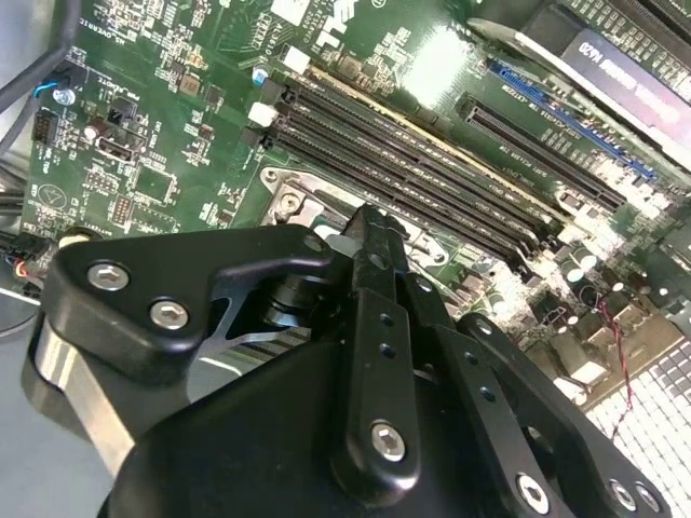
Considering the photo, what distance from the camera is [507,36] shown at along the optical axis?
0.110 metres

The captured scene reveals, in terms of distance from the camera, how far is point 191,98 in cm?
17.3

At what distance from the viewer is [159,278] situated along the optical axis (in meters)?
0.076

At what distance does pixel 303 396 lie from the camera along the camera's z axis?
72 millimetres

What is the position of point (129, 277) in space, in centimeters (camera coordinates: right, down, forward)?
(-3.7, 0.4, 7.3)

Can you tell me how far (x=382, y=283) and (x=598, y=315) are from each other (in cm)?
18.1

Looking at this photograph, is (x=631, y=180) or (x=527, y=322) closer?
(x=631, y=180)

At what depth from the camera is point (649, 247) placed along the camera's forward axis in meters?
0.220

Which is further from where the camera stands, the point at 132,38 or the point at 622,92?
the point at 132,38

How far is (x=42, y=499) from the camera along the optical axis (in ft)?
0.537

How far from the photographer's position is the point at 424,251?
0.706 ft

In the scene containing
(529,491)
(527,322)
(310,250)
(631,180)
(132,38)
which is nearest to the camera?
(529,491)

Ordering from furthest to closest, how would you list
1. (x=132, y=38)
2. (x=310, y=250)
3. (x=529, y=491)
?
1. (x=132, y=38)
2. (x=310, y=250)
3. (x=529, y=491)

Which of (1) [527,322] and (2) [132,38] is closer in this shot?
(2) [132,38]

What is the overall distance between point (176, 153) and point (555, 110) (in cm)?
16.3

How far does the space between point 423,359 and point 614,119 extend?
84 mm

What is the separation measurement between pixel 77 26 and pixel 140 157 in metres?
0.053

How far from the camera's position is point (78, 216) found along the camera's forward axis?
0.202 m

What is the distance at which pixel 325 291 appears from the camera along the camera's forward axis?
0.360 feet

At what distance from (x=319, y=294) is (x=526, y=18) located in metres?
0.084

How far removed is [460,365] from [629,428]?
0.612 ft

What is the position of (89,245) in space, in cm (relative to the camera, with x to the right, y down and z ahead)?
(-4.4, -0.2, 7.4)

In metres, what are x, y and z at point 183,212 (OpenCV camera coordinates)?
(-0.076, -0.021, 0.202)
